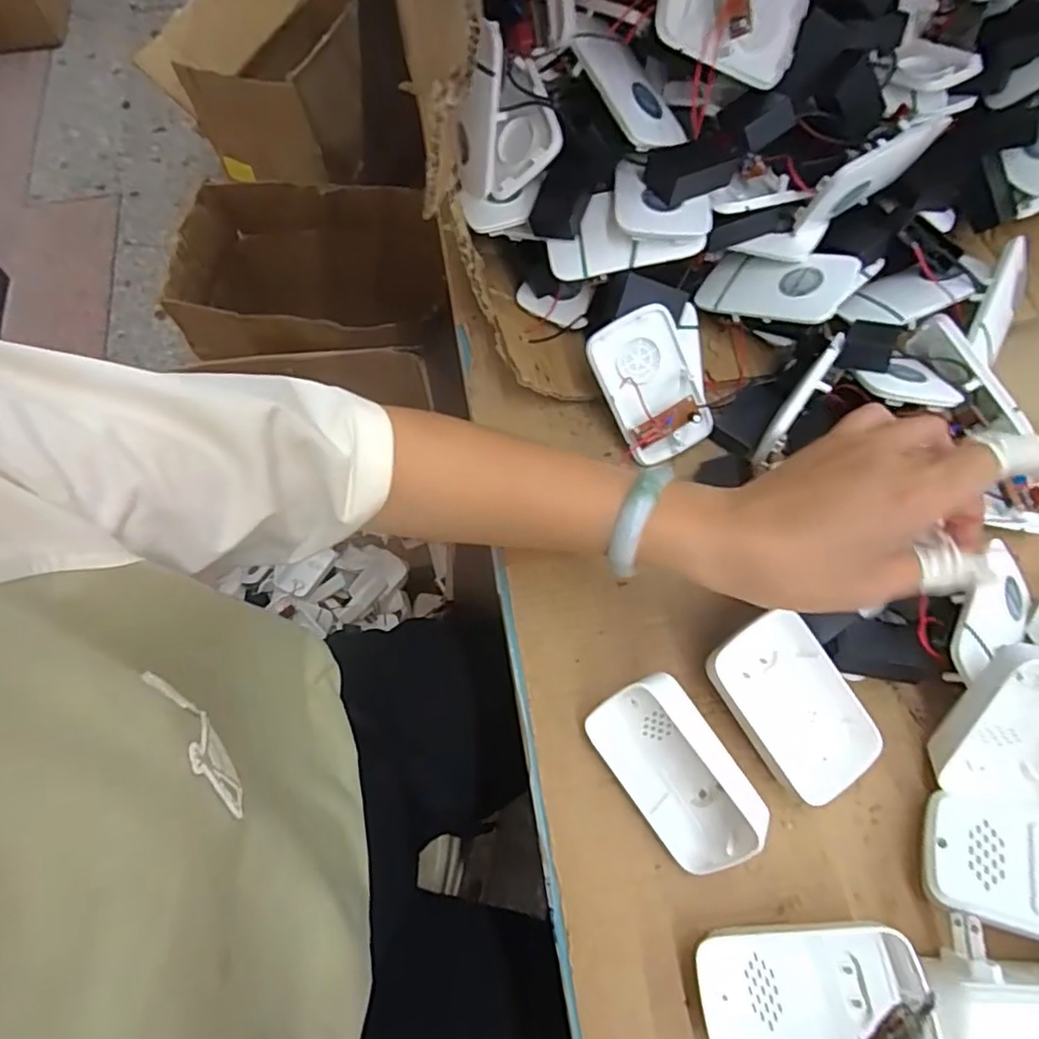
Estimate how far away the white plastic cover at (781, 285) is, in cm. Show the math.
Edges: (697, 290), (858, 289)
Actual size ≈ 10.8 cm
Apparent size = sqrt((858 - 697)^2 + (290 - 289)^2) = 161 px
Focal length ≈ 630 px
Distance from the camera = focal length * actual size / apparent size = 630 * 10.8 / 161 = 42.3 cm
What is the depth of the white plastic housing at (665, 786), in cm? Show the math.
Edges: (619, 691), (743, 864)
Actual size ≈ 11.2 cm
Apparent size = sqrt((743 - 619)^2 + (864 - 691)^2) = 213 px
Distance from the camera = focal length * actual size / apparent size = 630 * 11.2 / 213 = 33.1 cm
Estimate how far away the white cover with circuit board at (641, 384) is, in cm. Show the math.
Edges: (626, 314), (690, 449)
Actual size ≈ 9.6 cm
Apparent size = sqrt((690 - 626)^2 + (449 - 314)^2) = 149 px
Distance from the camera = focal length * actual size / apparent size = 630 * 9.6 / 149 = 40.6 cm
